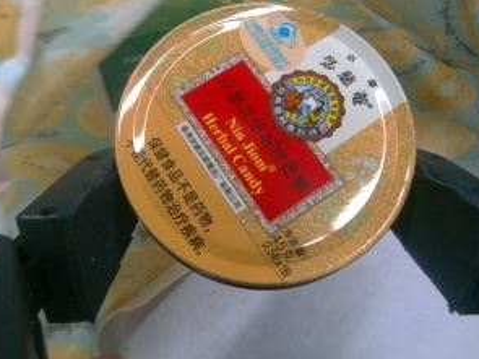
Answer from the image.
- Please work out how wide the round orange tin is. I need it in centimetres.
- The breadth of the round orange tin is about 6.9 cm.
